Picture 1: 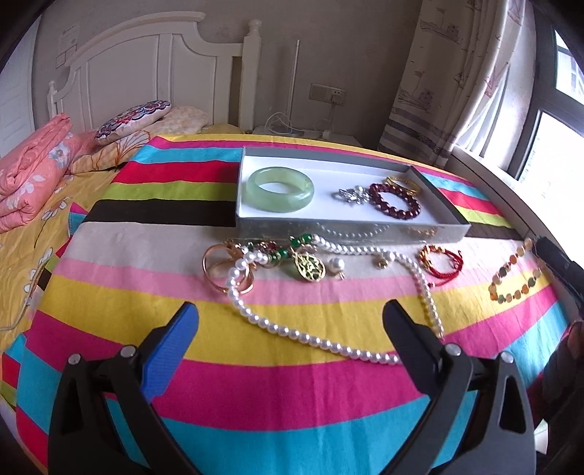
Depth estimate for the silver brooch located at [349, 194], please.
0.269 m

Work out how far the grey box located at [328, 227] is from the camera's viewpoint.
0.195 m

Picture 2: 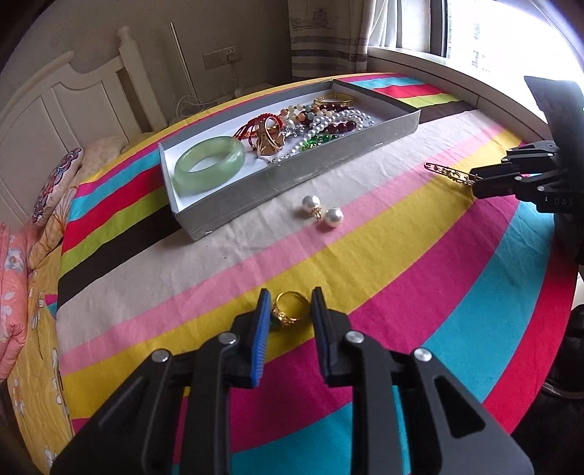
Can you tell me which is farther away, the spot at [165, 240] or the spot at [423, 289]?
the spot at [165, 240]

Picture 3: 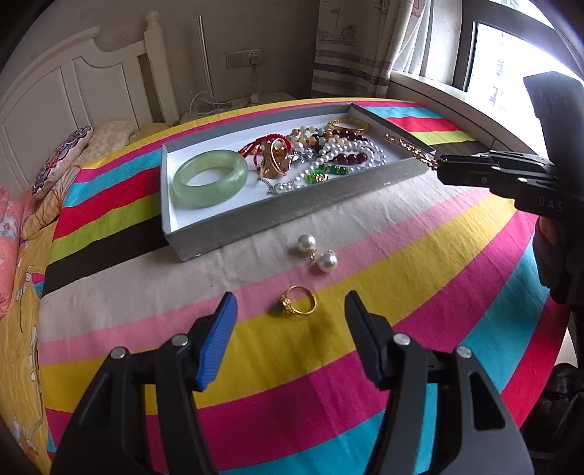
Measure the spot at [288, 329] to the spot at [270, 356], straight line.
0.020 m

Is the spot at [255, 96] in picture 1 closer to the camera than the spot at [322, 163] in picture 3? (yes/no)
no

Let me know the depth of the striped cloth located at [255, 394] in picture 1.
0.111 m

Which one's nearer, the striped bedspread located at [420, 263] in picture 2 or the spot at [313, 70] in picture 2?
the striped bedspread located at [420, 263] in picture 2

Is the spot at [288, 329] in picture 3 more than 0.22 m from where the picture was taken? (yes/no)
no

